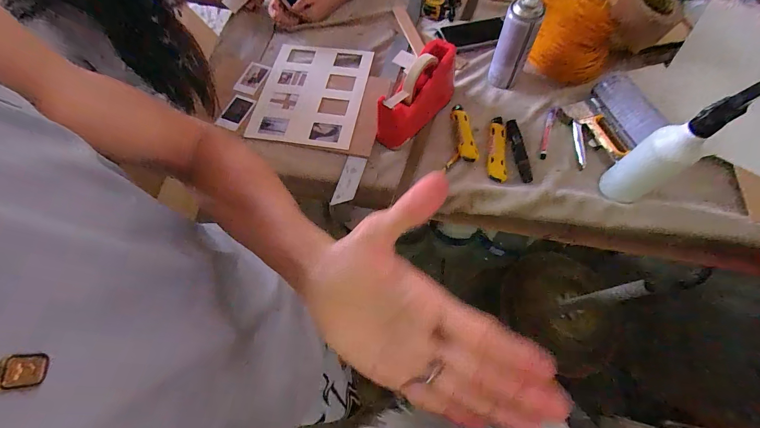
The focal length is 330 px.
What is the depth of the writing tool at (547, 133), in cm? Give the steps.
Edge pixels: (553, 108), (540, 159)
Actual size across the line of sight ≈ 10.5 cm
Size in pixels = √((553 - 540)² + (159 - 108)²) = 53 px
Depth = focal length · actual size / size in pixels = 330 · 10.5 / 53 = 65.4 cm
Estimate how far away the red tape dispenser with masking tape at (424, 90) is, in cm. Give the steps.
Edge pixels: (456, 47), (377, 140)
Actual size across the line of sight ≈ 23.5 cm
Size in pixels = √((456 - 377)² + (140 - 47)²) = 122 px
Depth = focal length · actual size / size in pixels = 330 · 23.5 / 122 = 63.6 cm
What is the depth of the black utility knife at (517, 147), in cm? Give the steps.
Edge pixels: (509, 120), (529, 182)
Actual size across the line of sight ≈ 12.6 cm
Size in pixels = √((529 - 509)² + (182 - 120)²) = 65 px
Depth = focal length · actual size / size in pixels = 330 · 12.6 / 65 = 64.0 cm
